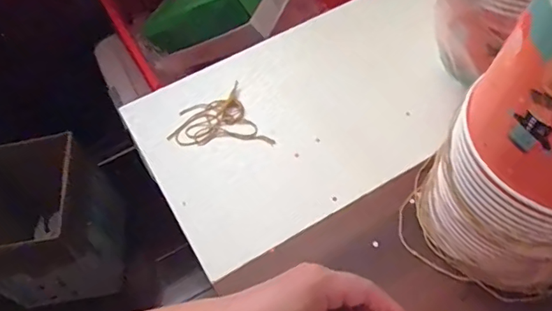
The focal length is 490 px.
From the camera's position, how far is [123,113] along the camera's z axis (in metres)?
0.629

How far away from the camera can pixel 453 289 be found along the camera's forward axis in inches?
18.95

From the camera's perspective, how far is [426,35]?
0.669 metres

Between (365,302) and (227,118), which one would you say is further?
(227,118)

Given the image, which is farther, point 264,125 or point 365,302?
point 264,125

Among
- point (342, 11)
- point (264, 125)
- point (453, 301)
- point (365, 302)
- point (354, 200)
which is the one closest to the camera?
point (365, 302)

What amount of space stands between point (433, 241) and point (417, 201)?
48 mm

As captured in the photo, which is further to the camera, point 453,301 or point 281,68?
point 281,68

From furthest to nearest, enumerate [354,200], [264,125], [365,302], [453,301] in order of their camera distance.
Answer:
[264,125] > [354,200] > [453,301] > [365,302]

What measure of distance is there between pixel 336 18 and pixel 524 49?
1.347 feet

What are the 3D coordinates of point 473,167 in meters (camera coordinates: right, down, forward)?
(0.165, 0.010, 0.408)

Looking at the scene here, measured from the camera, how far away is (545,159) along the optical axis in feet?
1.110

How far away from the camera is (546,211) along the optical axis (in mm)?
364

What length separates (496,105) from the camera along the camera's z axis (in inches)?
14.21

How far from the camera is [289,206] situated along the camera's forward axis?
54.4cm

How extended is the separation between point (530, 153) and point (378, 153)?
0.796ft

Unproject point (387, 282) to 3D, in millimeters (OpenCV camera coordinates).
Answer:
(111, 127, 488)

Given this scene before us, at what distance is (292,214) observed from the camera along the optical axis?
1.761 feet

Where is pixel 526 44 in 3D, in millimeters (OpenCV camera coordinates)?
(166, -73, 323)

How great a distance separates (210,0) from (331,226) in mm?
492

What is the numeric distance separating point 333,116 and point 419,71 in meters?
0.134

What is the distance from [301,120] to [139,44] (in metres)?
0.439

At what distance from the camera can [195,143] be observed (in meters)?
0.604
